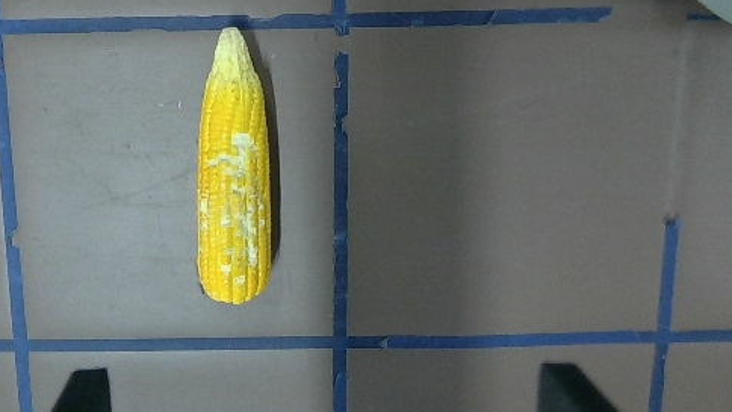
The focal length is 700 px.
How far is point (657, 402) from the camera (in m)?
0.532
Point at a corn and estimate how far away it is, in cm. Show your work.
Pixel: (235, 152)
Edge pixels: (234, 28), (234, 303)
Apparent span = 303 - 28 = 275 px
Actual span ≈ 18.7 cm
Distance = focal length × actual span / apparent span = 700 × 18.7 / 275 = 47.6 cm
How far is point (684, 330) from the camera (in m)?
0.520
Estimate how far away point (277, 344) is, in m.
0.527
